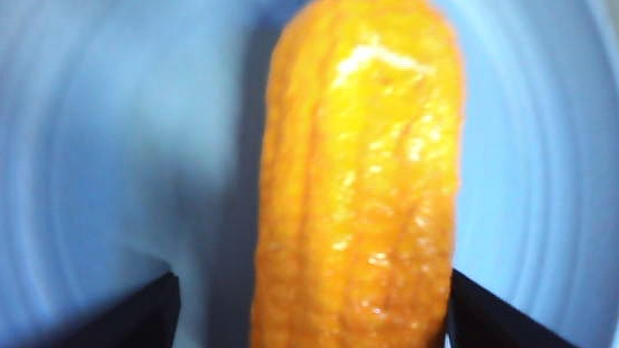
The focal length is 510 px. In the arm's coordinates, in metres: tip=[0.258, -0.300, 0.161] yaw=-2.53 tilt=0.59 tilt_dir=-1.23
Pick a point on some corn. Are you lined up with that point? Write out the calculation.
Corn: pixel (355, 230)
Where the gripper would land: (316, 284)
Error right in the image ~ 0.003 m
Error up in the image ~ 0.011 m
Image right, in the arm's axes = (cos(yaw), sin(yaw)) = (cos(-2.53), sin(-2.53)) = (-0.819, -0.574)
Image up, in the arm's axes = (-sin(yaw), cos(yaw)) = (0.574, -0.819)
Move = error right * image right + error up * image up = 0.003 * (-0.819, -0.574) + 0.011 * (0.574, -0.819) = (0.004, -0.011) m
New position = tip + move = (0.258, -0.300) + (0.004, -0.011) = (0.262, -0.311) m
Length of the move = sqrt(0.004**2 + (-0.011)**2) = 0.012 m
Lined up (within 0.02 m)? 0.012 < 0.02, so yes
